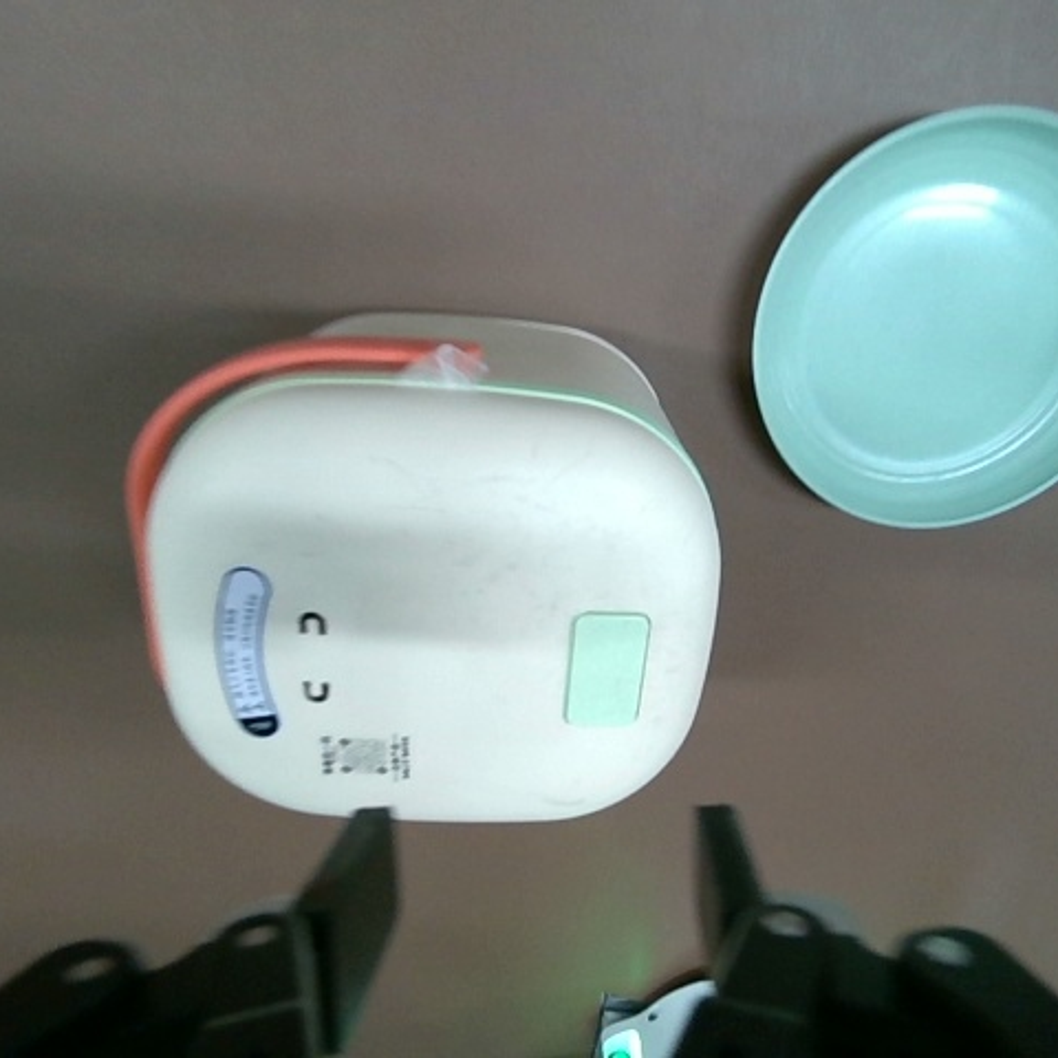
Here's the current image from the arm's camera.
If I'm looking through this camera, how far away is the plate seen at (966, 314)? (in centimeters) 41.8
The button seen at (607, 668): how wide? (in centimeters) 2.6
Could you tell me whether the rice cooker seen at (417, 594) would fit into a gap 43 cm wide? Yes.
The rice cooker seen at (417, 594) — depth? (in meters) 0.262
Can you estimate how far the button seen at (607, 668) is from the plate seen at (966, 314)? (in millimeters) 273
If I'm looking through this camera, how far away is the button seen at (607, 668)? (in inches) 11.0
